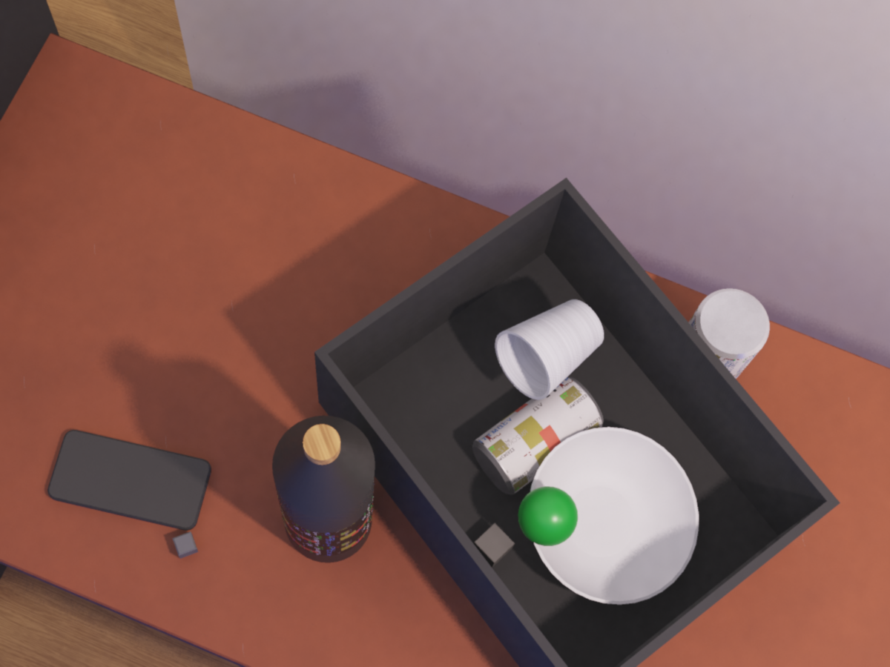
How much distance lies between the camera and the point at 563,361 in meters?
1.438

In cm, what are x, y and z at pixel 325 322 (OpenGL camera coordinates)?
(-12.5, 1.1, -157.5)

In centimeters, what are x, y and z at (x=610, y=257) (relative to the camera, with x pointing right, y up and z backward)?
(16.0, 7.4, -146.0)

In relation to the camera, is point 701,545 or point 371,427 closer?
point 371,427

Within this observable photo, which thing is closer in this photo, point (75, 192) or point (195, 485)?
point (195, 485)

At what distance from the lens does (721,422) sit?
4.833 ft

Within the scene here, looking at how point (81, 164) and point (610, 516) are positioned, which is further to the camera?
point (81, 164)

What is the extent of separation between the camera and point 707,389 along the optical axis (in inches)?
57.17

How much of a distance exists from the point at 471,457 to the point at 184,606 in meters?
0.321

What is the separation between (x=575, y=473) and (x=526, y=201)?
78.2cm

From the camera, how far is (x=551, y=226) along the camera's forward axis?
153.8 cm

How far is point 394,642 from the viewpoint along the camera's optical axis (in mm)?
1474

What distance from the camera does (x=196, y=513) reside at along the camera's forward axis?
1.495m

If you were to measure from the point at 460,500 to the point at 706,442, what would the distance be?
0.259 meters

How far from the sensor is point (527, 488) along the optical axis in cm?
152.8

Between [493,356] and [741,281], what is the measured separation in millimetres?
722

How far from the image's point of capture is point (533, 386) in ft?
4.855
